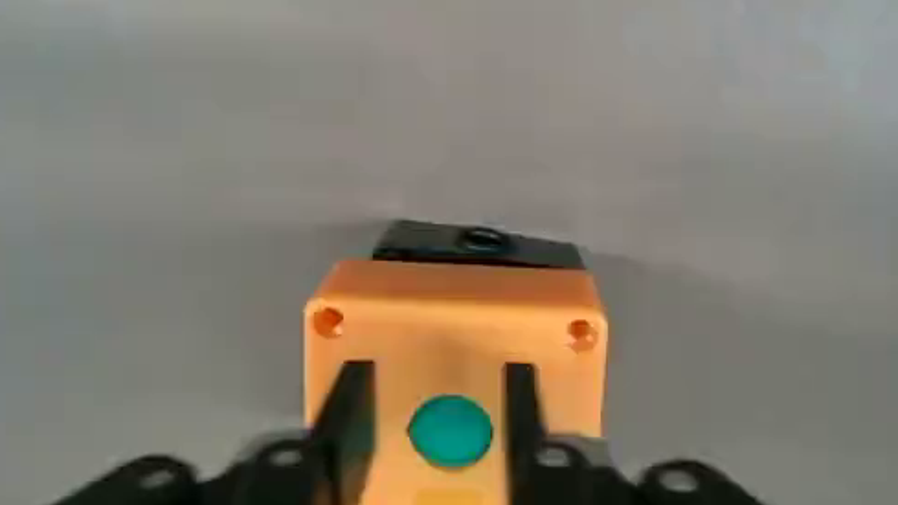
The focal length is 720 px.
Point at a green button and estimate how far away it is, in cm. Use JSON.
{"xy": [452, 430], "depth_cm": 18.0}
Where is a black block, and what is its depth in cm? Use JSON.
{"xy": [476, 243], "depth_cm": 23.9}
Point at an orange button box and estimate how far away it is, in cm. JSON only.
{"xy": [454, 351], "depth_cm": 17.9}
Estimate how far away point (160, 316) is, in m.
0.266
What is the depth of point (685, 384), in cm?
26.5
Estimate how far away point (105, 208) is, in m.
0.260
